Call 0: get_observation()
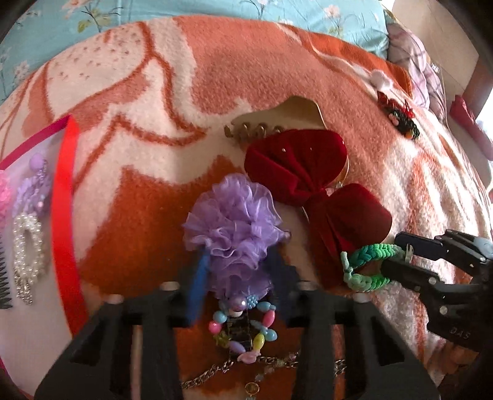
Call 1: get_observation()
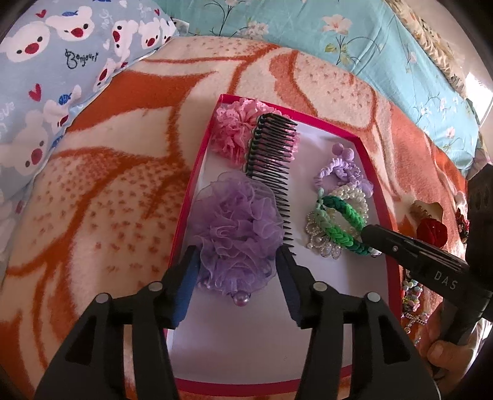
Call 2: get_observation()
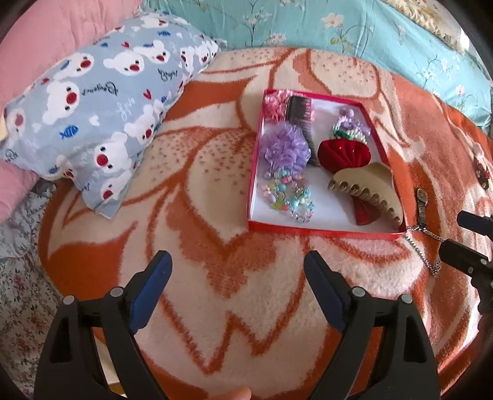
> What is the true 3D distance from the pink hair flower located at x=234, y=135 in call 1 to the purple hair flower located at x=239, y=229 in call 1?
0.096 meters
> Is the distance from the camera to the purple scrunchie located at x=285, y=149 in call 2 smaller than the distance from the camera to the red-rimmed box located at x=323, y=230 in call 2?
no
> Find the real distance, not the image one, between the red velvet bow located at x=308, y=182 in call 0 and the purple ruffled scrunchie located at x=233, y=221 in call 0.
0.065 meters
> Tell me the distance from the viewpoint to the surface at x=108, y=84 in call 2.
0.203 meters
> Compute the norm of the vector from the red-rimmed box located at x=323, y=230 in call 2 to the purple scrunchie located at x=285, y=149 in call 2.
0.115 meters
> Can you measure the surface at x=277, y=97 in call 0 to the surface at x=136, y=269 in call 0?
0.229 meters
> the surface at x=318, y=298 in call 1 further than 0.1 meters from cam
no
